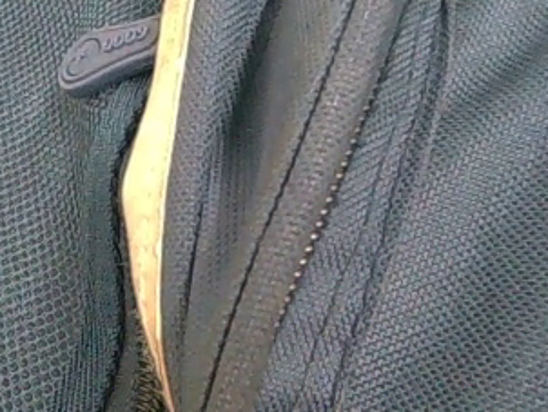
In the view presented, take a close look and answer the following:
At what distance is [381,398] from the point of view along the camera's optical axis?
109mm

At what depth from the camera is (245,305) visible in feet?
0.278

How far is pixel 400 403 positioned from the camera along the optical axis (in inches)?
4.29

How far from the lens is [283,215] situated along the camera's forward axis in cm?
8.9

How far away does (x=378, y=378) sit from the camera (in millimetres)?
109

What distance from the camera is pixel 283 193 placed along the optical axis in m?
0.090

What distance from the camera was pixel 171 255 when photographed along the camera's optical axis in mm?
102

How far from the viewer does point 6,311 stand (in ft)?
0.388

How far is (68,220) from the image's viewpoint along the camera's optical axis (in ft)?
0.403

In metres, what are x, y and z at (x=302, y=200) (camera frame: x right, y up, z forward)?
(0.003, 0.001, 0.089)

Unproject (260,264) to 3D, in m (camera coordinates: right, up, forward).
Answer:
(-0.002, -0.007, 0.086)
